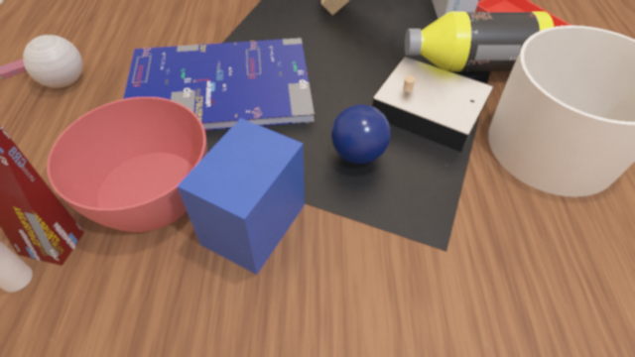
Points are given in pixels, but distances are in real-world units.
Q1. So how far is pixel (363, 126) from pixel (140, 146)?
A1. 8.7 inches.

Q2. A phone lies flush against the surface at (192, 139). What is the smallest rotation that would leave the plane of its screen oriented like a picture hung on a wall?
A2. 17 degrees.

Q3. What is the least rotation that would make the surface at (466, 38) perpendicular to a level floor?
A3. 42 degrees.

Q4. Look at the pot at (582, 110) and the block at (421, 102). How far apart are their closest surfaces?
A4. 0.5 inches.

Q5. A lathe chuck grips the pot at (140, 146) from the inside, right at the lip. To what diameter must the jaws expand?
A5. 4.9 inches.

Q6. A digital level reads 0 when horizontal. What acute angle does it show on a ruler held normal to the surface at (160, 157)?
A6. 87 degrees.

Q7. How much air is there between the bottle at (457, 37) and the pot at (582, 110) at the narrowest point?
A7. 1.4 inches.

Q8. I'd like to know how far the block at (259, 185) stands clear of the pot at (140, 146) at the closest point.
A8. 0.6 inches.

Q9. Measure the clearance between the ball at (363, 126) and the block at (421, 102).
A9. 1.1 inches.

